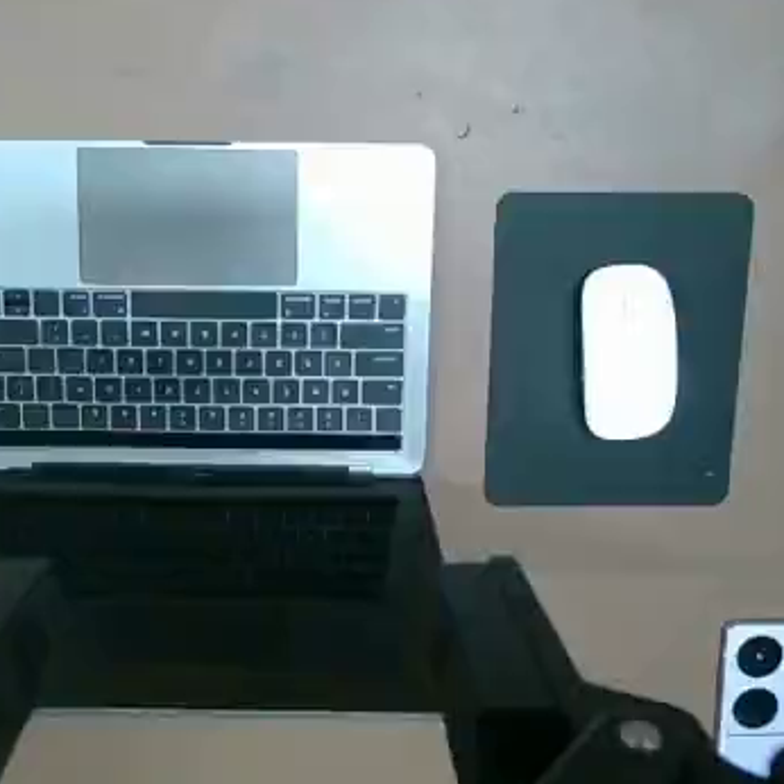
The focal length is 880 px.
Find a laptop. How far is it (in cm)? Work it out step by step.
Location: (191, 322)
Edge pixels: (190, 143), (190, 662)
Size in pixels = 662 - 143 = 519 px
Physical size ≈ 29.8 cm
Depth = focal length · physical size / size in pixels = 880 · 29.8 / 519 = 50.5 cm
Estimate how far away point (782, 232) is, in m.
0.553
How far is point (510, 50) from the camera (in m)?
0.534
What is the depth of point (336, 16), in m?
0.531
